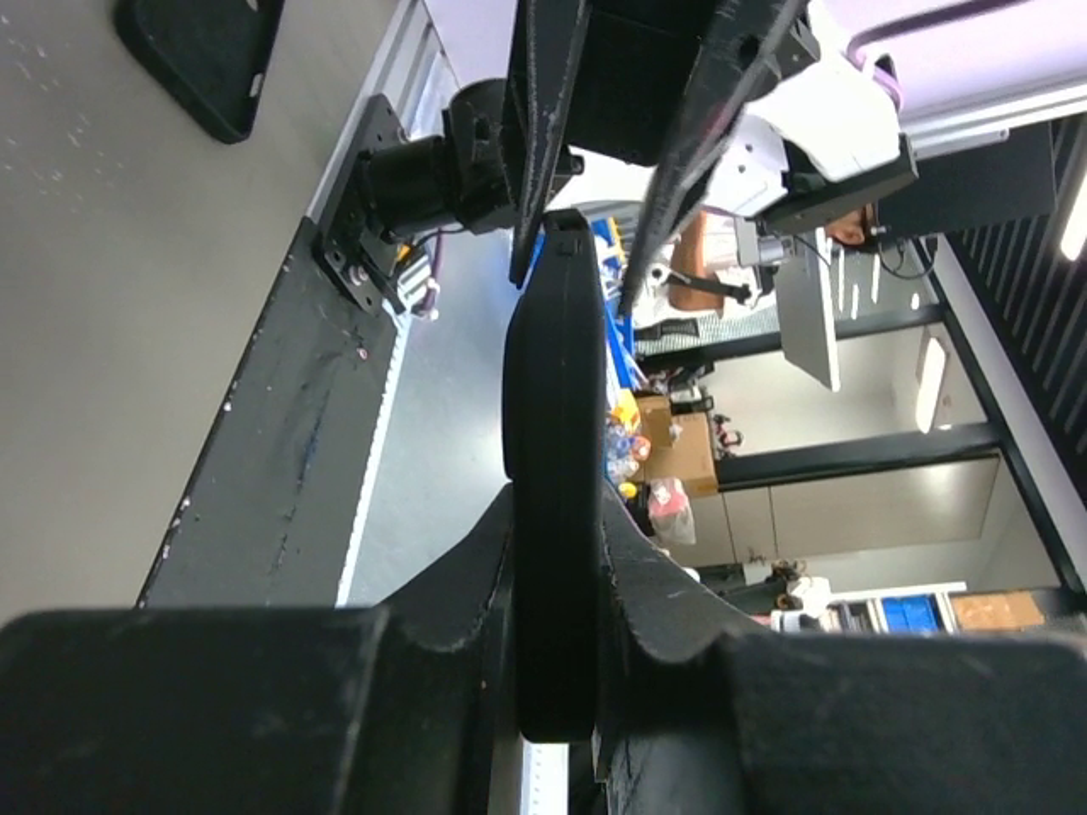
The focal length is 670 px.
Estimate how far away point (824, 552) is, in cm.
493.6
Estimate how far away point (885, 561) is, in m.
4.864
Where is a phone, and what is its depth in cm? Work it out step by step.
Location: (552, 425)
Endpoints: (508, 476), (602, 476)
Apparent size = 602 - 508 = 94 px
Real size ≈ 1.3 cm
Distance = focal length · real size / apparent size = 670 · 1.3 / 94 = 9.3 cm
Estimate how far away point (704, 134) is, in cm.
19.5
